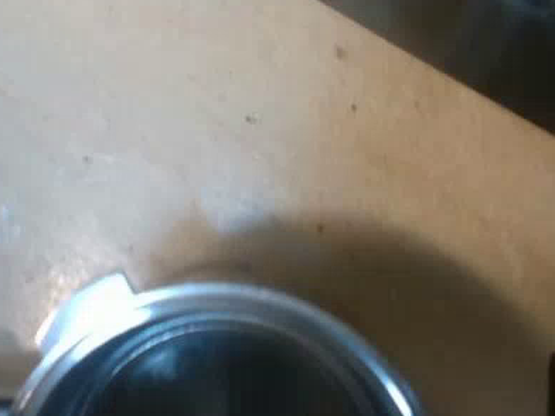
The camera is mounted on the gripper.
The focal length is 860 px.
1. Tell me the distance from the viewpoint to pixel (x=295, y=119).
14.0 cm.
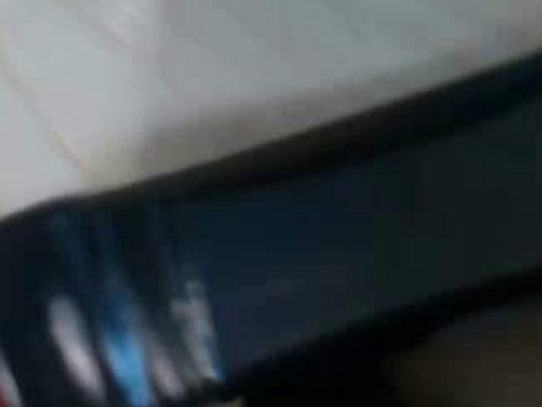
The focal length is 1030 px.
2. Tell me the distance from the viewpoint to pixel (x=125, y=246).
9.8 cm.
